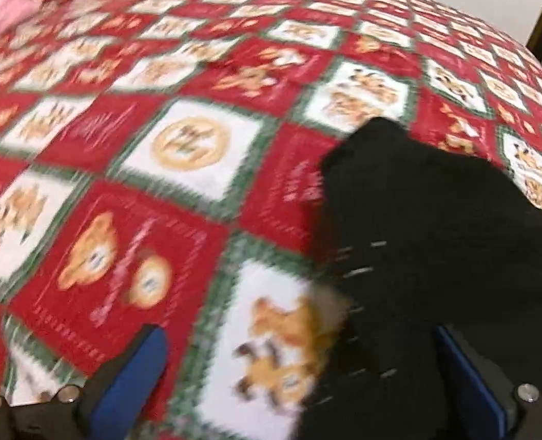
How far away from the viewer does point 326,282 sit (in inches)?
5.61

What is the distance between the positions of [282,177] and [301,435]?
0.438 feet

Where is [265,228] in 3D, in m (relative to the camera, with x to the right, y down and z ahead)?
(-0.003, 0.004, 0.157)

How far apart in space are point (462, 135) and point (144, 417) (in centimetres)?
30.3

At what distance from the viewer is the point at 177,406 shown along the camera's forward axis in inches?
4.09

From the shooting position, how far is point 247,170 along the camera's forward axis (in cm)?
18.1

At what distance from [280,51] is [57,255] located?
0.274 metres

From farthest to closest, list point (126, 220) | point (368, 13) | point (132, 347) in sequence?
point (368, 13) → point (126, 220) → point (132, 347)

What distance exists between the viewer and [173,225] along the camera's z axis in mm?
153

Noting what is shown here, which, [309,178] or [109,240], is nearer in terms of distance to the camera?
[109,240]

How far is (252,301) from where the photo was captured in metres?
0.133

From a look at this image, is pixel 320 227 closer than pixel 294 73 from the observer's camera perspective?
Yes

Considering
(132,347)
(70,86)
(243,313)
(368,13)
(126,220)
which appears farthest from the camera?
(368,13)

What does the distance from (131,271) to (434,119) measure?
26.5cm

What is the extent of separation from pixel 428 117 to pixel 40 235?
12.07 inches

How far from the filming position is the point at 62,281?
12.9 centimetres

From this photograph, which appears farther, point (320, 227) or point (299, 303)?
point (320, 227)

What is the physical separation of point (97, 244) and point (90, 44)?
35.3 cm

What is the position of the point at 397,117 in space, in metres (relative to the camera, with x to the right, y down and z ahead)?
(0.104, -0.088, 0.238)

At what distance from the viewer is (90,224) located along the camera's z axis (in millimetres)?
151

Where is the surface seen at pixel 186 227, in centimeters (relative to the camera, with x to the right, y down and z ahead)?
(-4.2, 0.3, 15.3)

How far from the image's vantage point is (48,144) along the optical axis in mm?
198

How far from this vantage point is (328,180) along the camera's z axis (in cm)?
14.4
